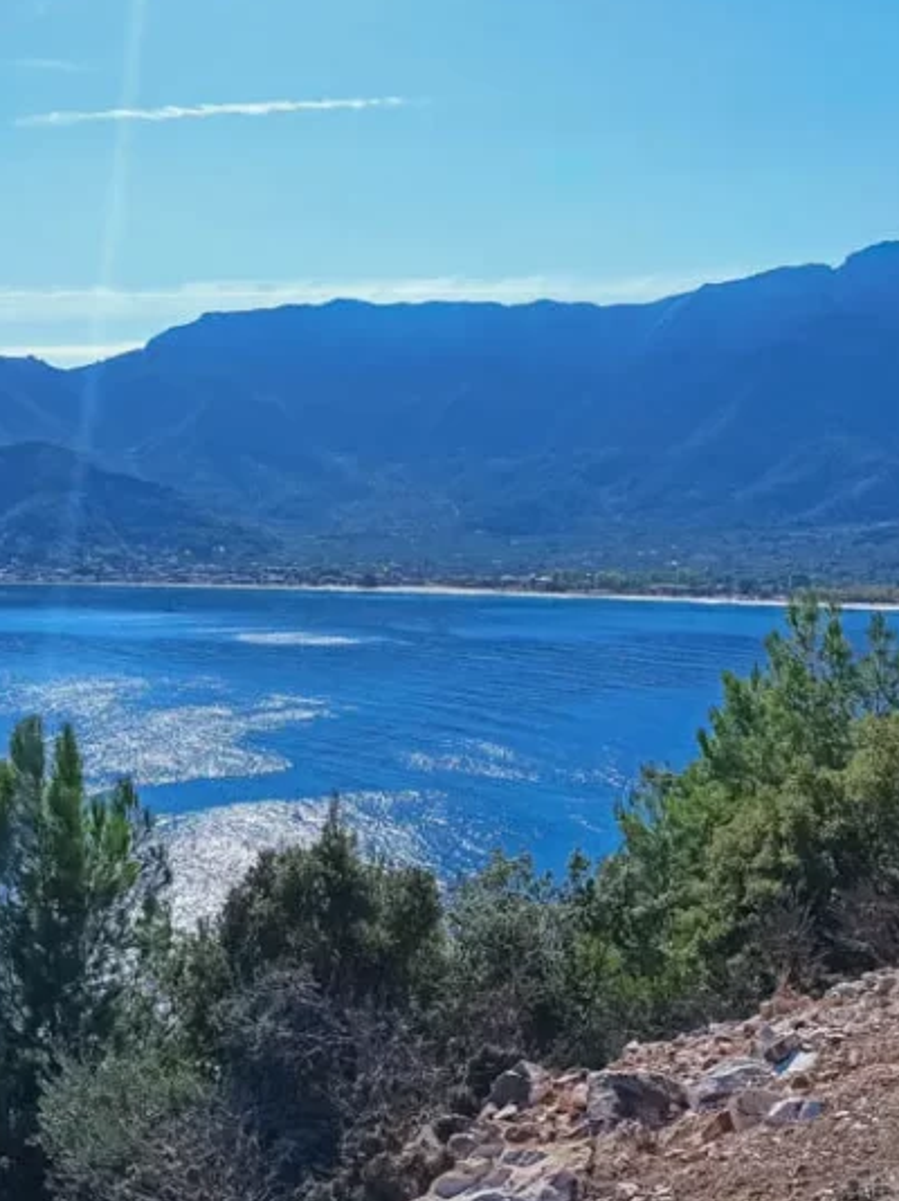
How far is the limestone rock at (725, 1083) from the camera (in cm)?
706.6
